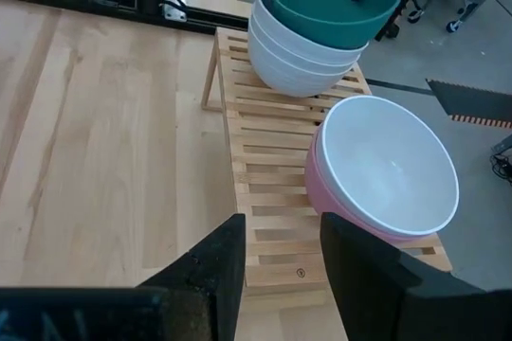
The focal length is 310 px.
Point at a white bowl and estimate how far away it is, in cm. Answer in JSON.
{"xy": [385, 162], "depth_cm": 34.1}
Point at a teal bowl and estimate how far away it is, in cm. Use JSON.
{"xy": [340, 24], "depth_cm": 31.0}
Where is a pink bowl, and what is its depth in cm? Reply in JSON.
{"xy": [323, 202], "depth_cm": 28.6}
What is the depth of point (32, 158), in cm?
45.3
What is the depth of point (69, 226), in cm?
41.6
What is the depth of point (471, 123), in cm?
250.1
